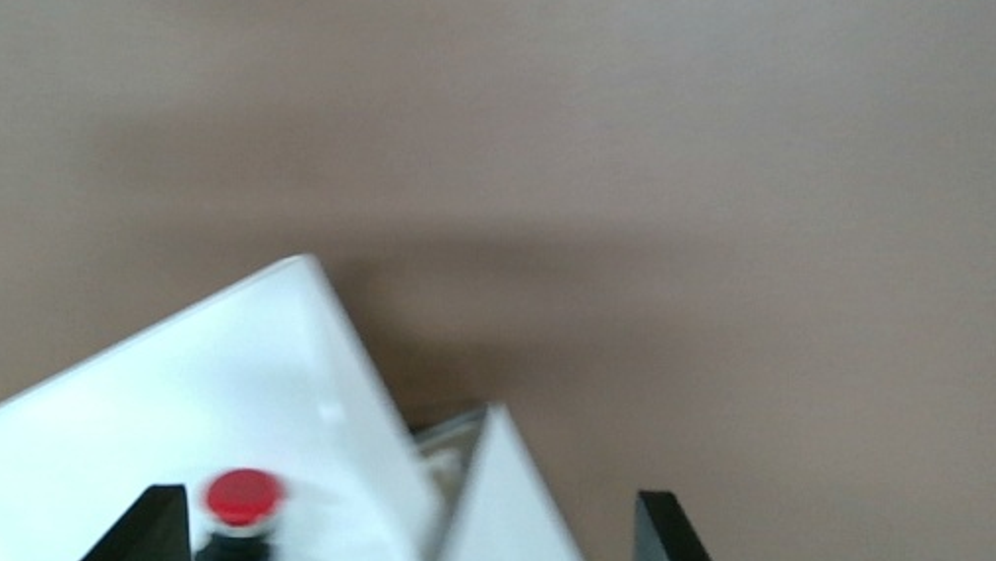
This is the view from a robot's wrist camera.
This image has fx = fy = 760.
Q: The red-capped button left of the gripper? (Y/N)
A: Y.
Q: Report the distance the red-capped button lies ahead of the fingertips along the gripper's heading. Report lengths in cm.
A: 20.1
